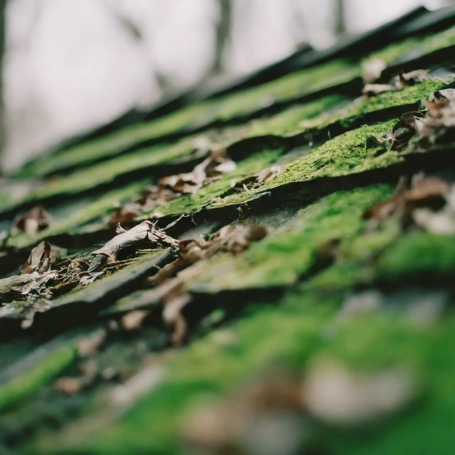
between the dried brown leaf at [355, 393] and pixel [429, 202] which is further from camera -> Pixel [429, 202] is farther.
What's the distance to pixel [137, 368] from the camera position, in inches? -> Pixel [137, 368] sits about 17.2 in away.
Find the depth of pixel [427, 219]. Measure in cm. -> Its depth is about 43.6 cm.
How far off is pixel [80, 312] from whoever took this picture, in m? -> 0.533 m from the camera.
